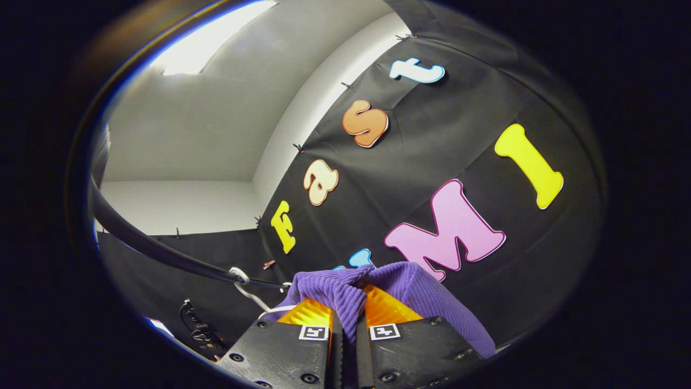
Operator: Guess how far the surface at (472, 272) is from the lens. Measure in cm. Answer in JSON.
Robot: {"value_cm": 37.8}
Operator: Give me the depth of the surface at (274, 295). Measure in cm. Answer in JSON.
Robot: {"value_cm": 90.7}
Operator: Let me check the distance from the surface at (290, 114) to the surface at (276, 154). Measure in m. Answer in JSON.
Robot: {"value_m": 0.464}
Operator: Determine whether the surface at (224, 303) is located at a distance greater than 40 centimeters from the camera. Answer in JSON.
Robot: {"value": true}
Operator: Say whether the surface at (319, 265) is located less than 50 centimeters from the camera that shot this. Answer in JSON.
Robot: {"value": false}
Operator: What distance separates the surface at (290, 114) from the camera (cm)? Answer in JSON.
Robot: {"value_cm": 140.5}
